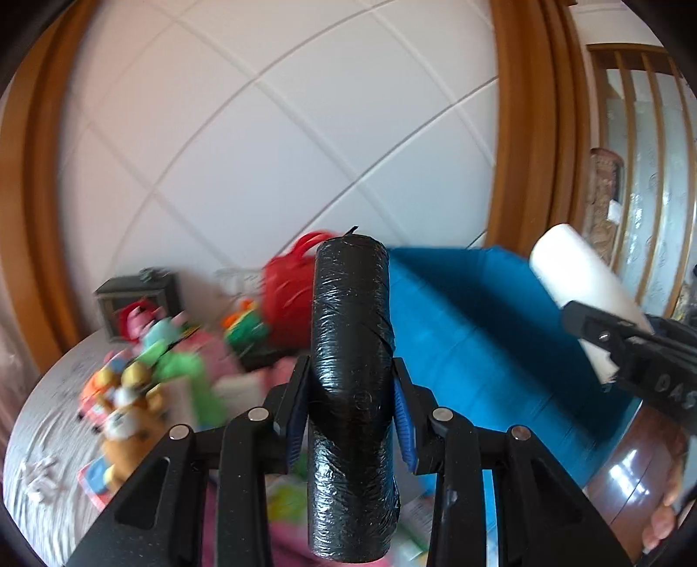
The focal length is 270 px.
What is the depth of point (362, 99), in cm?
59.0
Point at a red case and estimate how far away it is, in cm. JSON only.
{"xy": [289, 276], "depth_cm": 60.5}
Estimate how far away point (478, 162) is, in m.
0.727
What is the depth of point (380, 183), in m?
0.708
